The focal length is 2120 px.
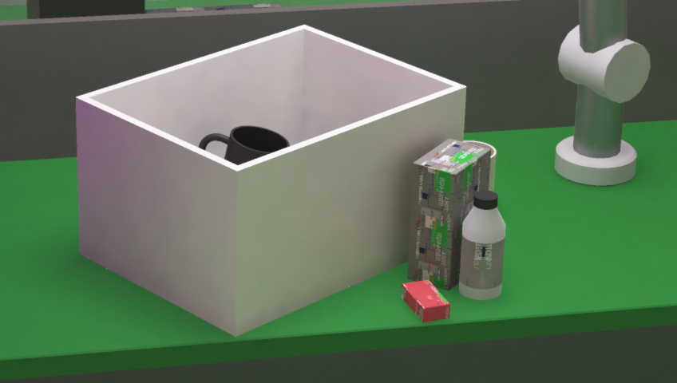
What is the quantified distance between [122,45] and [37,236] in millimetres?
436

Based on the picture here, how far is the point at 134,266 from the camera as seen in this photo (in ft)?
8.765

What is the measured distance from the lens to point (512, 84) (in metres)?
3.290

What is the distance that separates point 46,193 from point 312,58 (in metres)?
0.410

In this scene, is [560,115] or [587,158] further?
[560,115]

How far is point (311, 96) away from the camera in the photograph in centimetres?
293.4

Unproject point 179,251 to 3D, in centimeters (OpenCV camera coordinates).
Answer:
(-19.5, 7.4, 259.5)

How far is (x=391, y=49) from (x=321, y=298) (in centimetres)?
67.2

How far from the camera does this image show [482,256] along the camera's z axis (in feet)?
8.665

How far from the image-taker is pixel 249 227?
2.516m

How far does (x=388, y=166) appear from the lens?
2667 millimetres

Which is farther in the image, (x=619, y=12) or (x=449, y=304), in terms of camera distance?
(x=619, y=12)

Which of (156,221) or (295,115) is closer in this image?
(156,221)

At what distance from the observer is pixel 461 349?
3.473m

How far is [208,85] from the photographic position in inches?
110.53

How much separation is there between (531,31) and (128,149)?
875mm

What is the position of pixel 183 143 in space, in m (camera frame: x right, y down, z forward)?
(-0.186, -0.058, 2.538)
